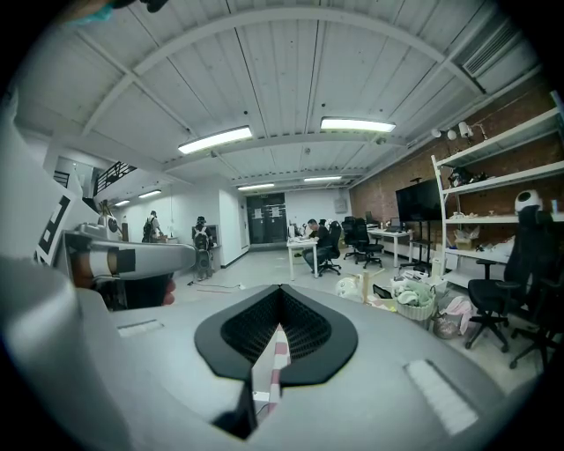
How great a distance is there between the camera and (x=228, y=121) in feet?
5.838

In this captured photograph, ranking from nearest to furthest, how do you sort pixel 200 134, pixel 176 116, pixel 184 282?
pixel 176 116, pixel 200 134, pixel 184 282

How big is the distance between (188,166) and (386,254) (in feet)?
19.729

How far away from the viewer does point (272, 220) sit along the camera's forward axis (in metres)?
5.275

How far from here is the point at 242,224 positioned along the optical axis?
5.259 m

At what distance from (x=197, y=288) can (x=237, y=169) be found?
3292 mm

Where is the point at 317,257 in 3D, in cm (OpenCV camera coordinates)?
(72.3, 75.2, 265.4)

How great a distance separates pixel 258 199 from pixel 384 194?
4.518m

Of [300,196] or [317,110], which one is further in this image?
[300,196]

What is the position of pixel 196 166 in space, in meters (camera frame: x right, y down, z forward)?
(-2.310, -1.492, 3.072)

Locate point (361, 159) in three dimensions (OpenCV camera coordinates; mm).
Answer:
(2364, -1845, 3441)

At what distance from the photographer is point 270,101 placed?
150.5 cm

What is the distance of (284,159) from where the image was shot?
3437 mm

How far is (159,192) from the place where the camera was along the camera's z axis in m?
3.660

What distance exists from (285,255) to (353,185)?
12.396 ft

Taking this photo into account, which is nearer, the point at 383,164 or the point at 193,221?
the point at 383,164

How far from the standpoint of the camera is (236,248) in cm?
456.5

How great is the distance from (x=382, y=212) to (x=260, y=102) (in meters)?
4.135

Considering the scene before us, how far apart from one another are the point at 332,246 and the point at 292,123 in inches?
97.37

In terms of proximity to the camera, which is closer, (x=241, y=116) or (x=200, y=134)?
(x=241, y=116)

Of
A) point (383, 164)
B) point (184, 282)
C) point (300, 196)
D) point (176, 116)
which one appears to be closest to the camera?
point (176, 116)

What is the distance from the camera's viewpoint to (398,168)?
8.548 ft

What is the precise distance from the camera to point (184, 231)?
3.761 meters
